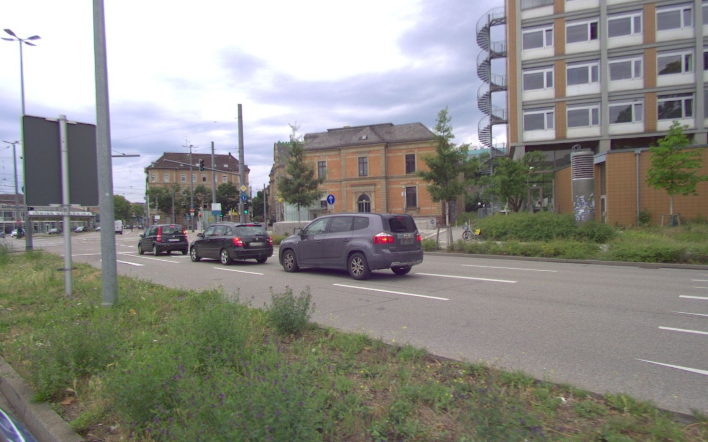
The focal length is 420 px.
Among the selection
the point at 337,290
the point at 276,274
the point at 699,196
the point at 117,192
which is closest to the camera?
the point at 117,192

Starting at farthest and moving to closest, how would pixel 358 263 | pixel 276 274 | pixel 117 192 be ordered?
pixel 276 274, pixel 358 263, pixel 117 192

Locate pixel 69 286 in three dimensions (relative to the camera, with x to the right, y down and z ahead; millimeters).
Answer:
(-6262, 1407, 9274)

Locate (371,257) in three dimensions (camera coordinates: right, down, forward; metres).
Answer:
(0.40, 0.84, 9.78)

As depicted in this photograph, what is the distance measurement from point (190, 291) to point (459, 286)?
232 inches

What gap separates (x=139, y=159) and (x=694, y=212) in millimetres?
36314

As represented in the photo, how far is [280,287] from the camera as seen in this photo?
9.53 m

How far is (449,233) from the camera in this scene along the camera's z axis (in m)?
18.5

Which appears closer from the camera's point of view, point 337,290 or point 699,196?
point 337,290

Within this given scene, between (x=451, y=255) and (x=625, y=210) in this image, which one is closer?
(x=451, y=255)

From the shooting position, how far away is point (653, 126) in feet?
116

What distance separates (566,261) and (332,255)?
8.85m

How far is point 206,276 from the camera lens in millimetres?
11954

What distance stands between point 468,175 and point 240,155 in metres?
20.9

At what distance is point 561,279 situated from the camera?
1068 centimetres

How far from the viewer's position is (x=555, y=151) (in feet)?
129

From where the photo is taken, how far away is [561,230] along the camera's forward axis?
20.5 m

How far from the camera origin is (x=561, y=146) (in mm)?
37962

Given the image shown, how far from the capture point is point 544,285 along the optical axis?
9516mm

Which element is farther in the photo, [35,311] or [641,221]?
[641,221]

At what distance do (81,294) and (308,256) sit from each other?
520 cm

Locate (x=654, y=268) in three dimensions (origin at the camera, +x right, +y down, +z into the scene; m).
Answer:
(9.02, 1.39, 12.69)

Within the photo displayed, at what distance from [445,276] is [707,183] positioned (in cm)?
2201
